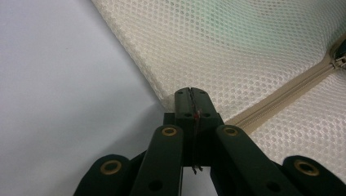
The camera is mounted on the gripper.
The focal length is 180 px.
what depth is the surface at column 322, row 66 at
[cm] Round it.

14 centimeters

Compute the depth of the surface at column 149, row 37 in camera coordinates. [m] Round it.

0.13 meters

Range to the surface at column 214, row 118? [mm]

74 millimeters

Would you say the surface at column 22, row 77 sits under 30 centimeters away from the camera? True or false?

True

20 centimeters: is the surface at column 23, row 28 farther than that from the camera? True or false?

False

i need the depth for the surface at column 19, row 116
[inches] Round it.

4 inches

